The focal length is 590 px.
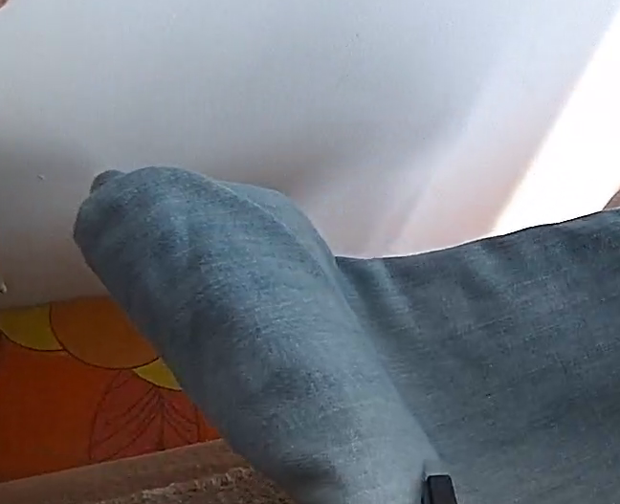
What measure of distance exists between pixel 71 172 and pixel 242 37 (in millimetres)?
76

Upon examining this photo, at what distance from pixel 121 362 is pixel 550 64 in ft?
0.779

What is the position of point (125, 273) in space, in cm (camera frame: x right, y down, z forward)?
(-3.7, 0.4, 11.3)

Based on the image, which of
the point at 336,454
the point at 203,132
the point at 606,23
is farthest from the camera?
the point at 606,23

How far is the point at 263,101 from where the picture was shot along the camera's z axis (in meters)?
0.217

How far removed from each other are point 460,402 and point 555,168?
213 mm

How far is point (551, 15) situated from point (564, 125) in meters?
0.077

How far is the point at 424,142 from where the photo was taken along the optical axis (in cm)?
26.6

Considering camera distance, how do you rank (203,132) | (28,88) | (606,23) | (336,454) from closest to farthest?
(336,454)
(28,88)
(203,132)
(606,23)

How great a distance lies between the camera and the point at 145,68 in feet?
0.615

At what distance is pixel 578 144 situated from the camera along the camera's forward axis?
12.25 inches

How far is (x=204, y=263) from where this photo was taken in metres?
0.107

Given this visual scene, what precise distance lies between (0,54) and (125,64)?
0.140ft

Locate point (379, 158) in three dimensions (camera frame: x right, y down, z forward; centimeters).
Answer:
(3.0, -4.2, 26.2)

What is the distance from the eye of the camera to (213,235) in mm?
111

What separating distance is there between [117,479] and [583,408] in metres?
0.158

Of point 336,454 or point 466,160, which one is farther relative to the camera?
point 466,160

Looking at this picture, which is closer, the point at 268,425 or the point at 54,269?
the point at 268,425

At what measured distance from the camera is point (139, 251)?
0.364 feet

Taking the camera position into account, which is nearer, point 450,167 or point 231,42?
point 231,42

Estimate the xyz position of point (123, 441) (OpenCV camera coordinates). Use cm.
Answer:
(-7.0, 6.7, 20.2)

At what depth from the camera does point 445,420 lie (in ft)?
0.499

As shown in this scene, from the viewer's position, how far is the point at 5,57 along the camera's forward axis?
161mm
